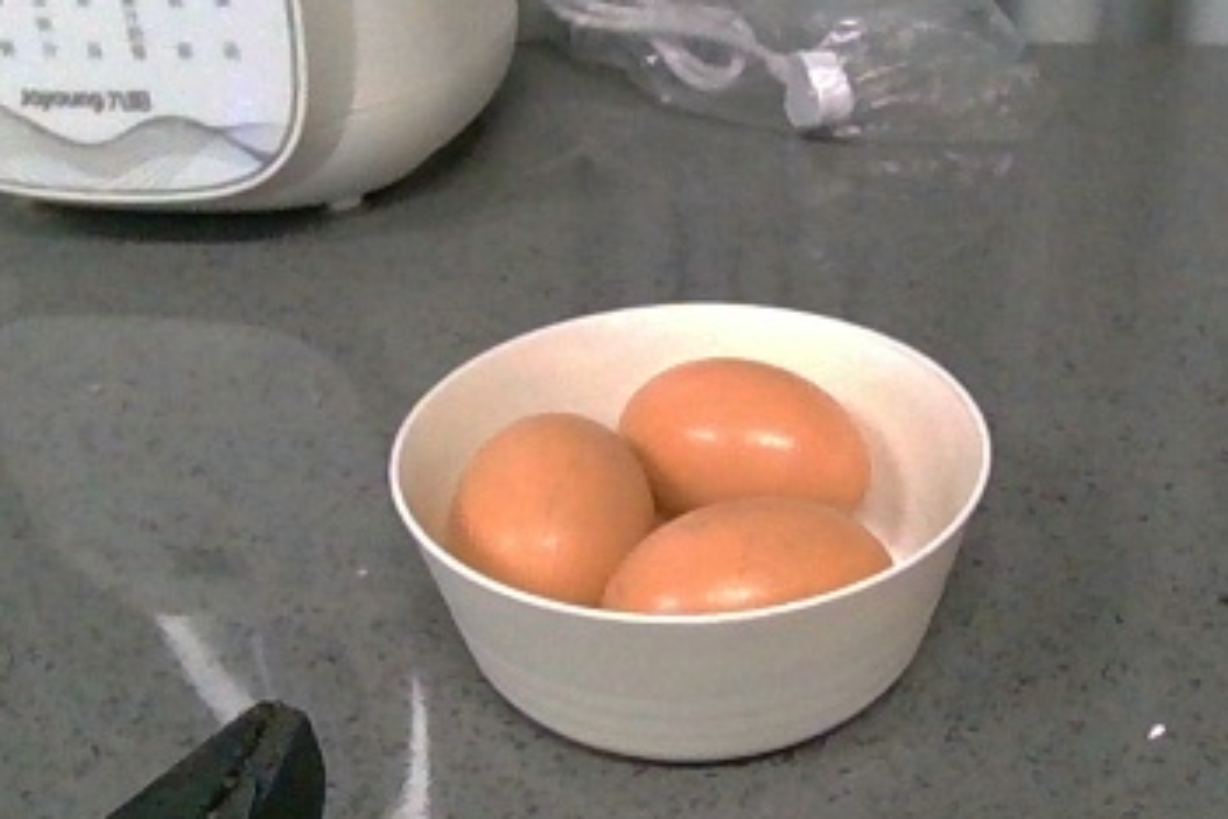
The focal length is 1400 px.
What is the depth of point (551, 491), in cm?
27.0
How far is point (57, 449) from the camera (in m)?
0.364
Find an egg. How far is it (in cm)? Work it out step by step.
Position in the image: (732, 554)
Opposite edges: (613, 573), (876, 535)
Span in the image = √((876 - 613)² + (573 - 535)²) = 266 px
Real span ≈ 4.9 cm
Distance from the camera = focal length × real span / span in the image = 1400 × 4.9 / 266 = 25.8 cm
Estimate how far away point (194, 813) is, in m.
0.085
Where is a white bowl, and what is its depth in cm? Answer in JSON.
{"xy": [739, 684], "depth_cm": 24.0}
